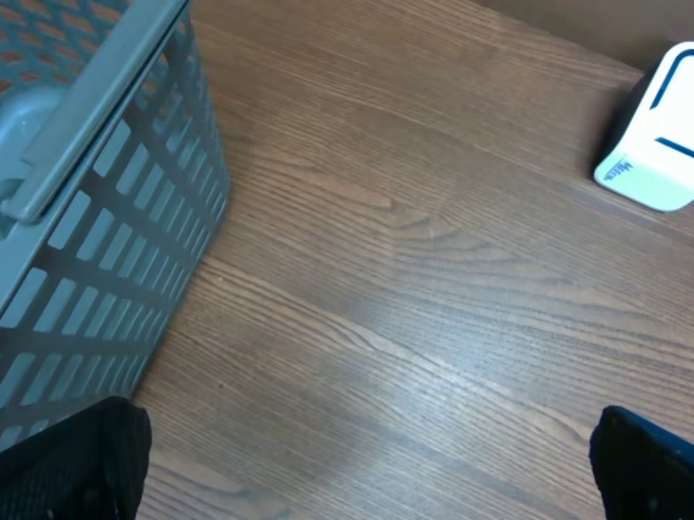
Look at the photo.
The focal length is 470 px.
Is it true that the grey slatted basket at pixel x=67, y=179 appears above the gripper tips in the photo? Yes.
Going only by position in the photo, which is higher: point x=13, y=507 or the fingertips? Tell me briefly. The fingertips are higher in the photo.
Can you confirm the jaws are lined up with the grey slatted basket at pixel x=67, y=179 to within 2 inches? No.
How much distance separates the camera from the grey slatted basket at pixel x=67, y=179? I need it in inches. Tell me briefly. Looks like 6.4 inches.
